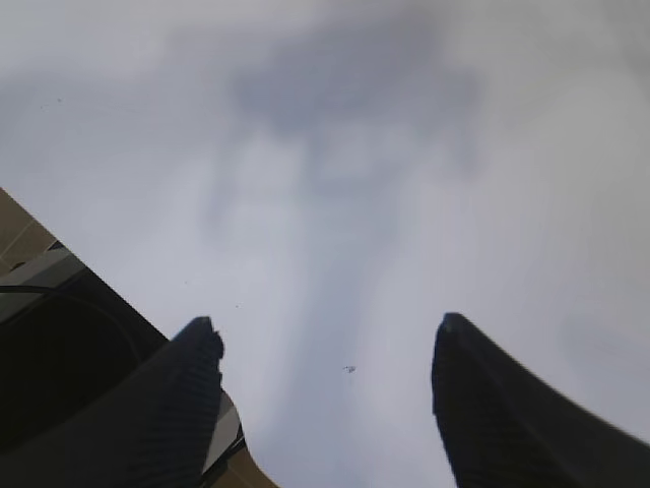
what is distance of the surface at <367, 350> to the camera About 14.3 inches.
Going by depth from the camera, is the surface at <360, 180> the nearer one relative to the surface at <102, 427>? No.
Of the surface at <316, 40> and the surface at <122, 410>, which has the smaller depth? The surface at <122, 410>.
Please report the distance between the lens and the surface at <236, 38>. About 14.4 inches.
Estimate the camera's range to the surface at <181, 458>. About 3.5 inches.
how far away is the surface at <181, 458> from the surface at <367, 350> About 11.1 inches.
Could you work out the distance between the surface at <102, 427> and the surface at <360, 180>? About 11.9 inches.
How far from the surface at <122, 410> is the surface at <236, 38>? About 13.2 inches.
